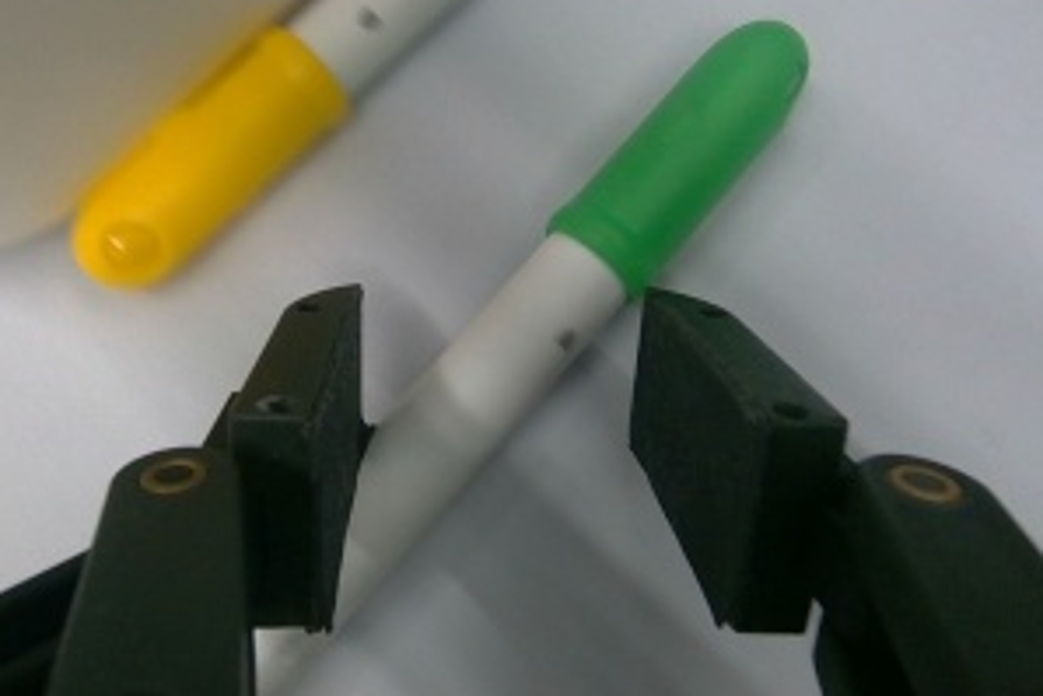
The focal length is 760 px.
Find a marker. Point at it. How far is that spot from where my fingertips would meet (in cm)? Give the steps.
Where the fingertips would meet: at (486, 335), depth ≈ 11.2 cm
Marker: at (218, 148), depth ≈ 11.5 cm
Ahead = object depth − fingertip depth = 11.5 − 11.2 = 0.3 cm
Right of the fingertips ≈ -4.0 cm
Down from the fingertips ≈ -2.8 cm
Total distance = √(ahead² + right² + down²) = √(0.3² + (-4.0)² + (-2.8)²) = 4.9 cm
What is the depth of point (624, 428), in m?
0.116
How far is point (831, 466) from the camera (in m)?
0.067
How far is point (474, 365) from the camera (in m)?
0.106
